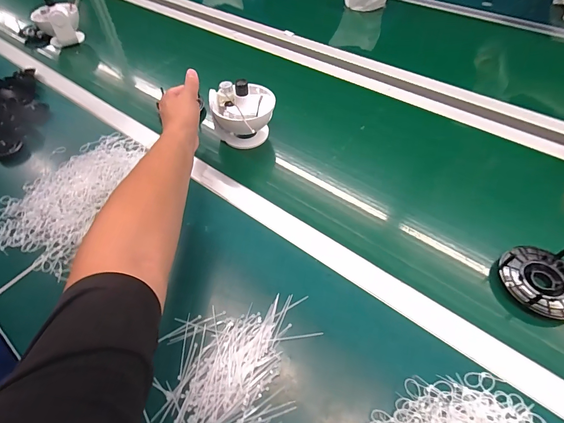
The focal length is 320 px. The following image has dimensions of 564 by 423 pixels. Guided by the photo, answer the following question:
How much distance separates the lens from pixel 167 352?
0.396m

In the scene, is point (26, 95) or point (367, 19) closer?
point (26, 95)

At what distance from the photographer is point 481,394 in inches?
14.29

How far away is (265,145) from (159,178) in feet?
0.966

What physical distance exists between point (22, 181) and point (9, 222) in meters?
0.102

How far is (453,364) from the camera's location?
0.391 meters

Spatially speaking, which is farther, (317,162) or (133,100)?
(133,100)

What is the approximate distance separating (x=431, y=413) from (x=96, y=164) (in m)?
0.625

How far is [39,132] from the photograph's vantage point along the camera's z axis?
0.676 m

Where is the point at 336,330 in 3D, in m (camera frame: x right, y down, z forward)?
(0.070, 0.153, 0.417)

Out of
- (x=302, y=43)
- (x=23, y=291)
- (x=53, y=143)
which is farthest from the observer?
(x=302, y=43)

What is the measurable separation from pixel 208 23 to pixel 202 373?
97.4 centimetres

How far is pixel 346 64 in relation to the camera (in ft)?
2.666

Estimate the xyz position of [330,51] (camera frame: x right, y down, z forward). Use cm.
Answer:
(12.7, -42.3, 85.2)

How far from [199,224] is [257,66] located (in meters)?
0.511

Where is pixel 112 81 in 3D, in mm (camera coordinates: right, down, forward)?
(-572, -437, 1052)

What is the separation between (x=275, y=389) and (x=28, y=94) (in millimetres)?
825

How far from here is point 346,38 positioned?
3.521ft

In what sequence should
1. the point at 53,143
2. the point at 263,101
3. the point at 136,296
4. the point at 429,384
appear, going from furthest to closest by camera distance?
the point at 53,143 → the point at 263,101 → the point at 429,384 → the point at 136,296

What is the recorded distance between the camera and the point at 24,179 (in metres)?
0.590

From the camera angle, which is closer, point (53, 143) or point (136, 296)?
point (136, 296)

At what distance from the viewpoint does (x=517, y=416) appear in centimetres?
35.5

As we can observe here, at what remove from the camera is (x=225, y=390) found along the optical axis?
36.9 centimetres
